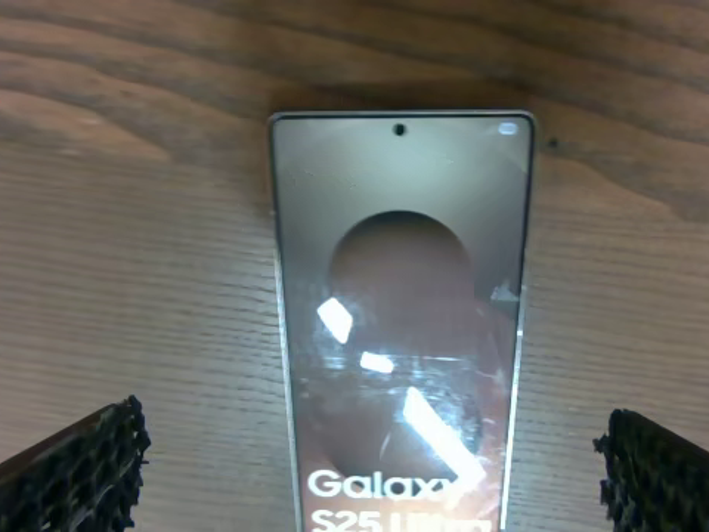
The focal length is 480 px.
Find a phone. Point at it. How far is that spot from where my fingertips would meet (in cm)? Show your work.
Where the fingertips would meet: pixel (379, 436), depth ≈ 9.5 cm
Phone: pixel (401, 189), depth ≈ 14.1 cm
Forward = object depth - fingertip depth = 14.1 - 9.5 = 4.6 cm
Right of the fingertips ≈ 0.6 cm
Down from the fingertips ≈ -5.6 cm
Distance = sqrt(forward^2 + right^2 + down^2) = sqrt(4.6^2 + 0.6^2 + (-5.6)^2) = 7.3 cm
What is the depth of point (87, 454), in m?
0.079
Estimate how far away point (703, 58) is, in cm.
13.8
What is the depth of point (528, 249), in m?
0.156
